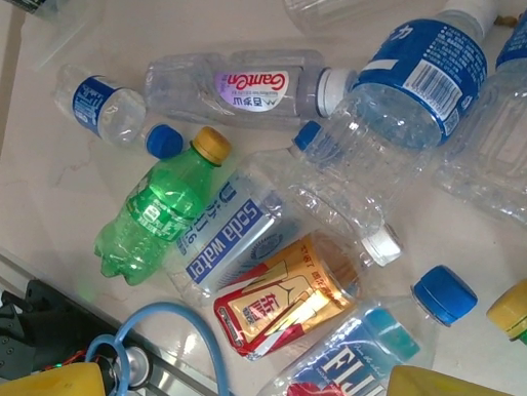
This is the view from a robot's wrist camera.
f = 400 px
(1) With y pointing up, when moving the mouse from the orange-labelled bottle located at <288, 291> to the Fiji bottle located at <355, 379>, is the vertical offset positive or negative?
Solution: negative
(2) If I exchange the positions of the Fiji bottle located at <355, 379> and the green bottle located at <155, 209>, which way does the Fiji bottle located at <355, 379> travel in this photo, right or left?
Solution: left
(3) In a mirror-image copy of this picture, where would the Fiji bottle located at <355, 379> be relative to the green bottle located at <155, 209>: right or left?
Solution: left
